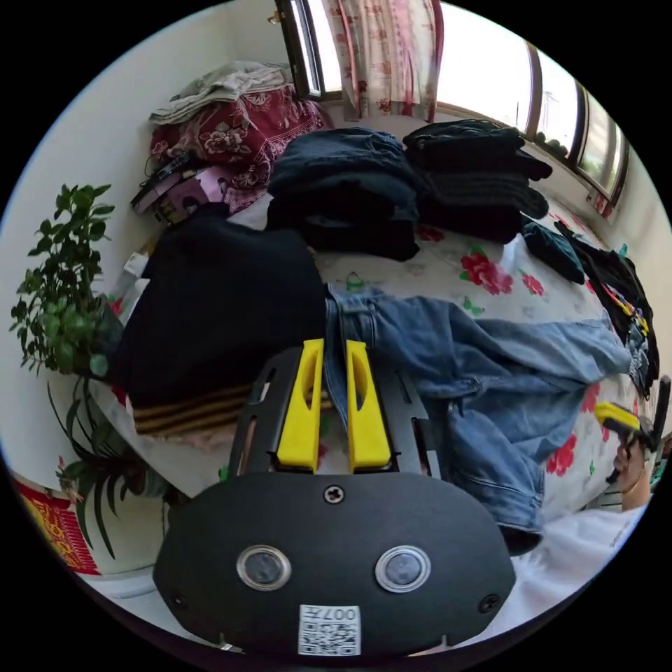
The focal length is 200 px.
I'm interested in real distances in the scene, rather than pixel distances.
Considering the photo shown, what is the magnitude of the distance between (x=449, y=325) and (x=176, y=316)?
322 millimetres

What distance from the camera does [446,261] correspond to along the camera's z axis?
37.6cm

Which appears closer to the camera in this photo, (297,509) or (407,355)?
(297,509)

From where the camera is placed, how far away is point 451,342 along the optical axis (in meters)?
0.237

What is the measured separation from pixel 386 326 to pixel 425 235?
0.342m

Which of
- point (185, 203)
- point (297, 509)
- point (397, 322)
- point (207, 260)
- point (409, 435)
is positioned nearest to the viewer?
point (297, 509)

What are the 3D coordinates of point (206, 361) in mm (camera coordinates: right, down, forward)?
(-111, 16, 143)

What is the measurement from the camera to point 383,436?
6.9cm

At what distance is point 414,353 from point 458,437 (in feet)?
0.401

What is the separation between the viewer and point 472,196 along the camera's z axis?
28.6 cm

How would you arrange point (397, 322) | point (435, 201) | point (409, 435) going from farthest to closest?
point (435, 201) → point (397, 322) → point (409, 435)

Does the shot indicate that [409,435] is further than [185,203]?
No

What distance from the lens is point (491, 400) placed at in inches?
8.75

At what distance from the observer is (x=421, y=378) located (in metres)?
0.235

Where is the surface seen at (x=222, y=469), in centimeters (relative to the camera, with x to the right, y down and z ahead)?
(-17.8, 19.4, 23.2)

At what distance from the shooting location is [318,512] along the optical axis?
1.64 inches

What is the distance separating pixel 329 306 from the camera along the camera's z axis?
230 millimetres

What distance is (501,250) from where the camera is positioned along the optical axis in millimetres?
387

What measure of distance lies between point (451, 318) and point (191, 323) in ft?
1.025

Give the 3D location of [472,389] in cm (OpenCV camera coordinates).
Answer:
(17.7, 6.3, 22.2)

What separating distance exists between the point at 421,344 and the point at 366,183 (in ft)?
0.963

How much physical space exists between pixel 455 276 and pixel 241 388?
429 mm
